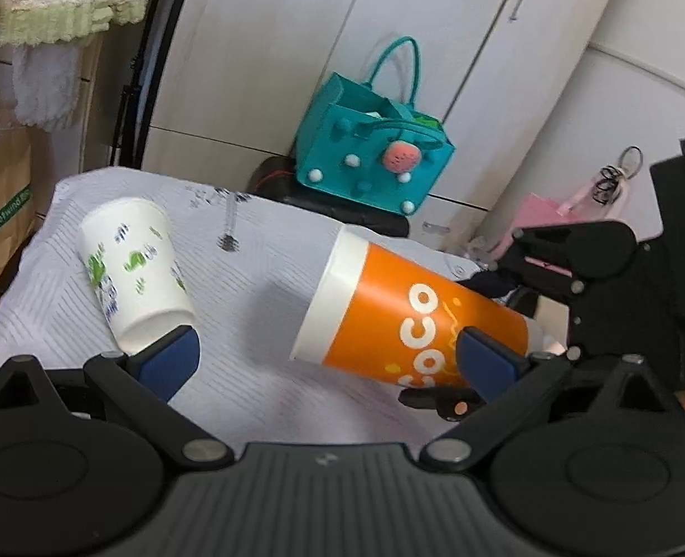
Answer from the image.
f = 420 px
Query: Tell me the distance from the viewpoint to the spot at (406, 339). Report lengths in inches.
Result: ~8 inches.
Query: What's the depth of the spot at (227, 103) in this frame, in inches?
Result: ~33 inches.
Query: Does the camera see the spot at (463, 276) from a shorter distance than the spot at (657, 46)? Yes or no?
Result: Yes.
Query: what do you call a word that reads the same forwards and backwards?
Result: a palindrome
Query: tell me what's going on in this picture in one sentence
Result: a black robot arm is reaching in from the right around a tipped cup with lettering on it, above a cloth-covered table where a printed paper cup stands upside down and some bags sit in the background.
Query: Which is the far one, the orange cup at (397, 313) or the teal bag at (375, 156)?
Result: The teal bag.
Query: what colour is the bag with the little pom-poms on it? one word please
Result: teal
